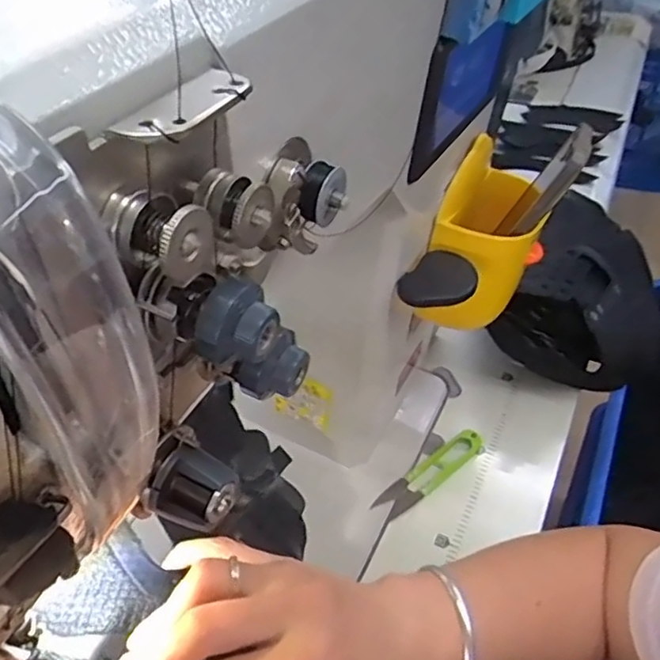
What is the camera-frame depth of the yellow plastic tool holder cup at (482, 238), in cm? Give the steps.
Edge pixels: (582, 124), (473, 329)
Actual size across the view ≈ 17.0 cm
Apparent size = √((582 − 473)² + (329 − 124)²) = 232 px
Focal length ≈ 640 px
Distance from the camera = focal length × actual size ÷ apparent size = 640 × 17.0 ÷ 232 = 46.9 cm
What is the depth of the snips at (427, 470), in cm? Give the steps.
Edge pixels: (371, 509), (473, 430)
Actual size across the view ≈ 11.2 cm
Apparent size = √((473 − 371)² + (509 − 430)²) = 129 px
Distance from the camera = focal length × actual size ÷ apparent size = 640 × 11.2 ÷ 129 = 55.6 cm
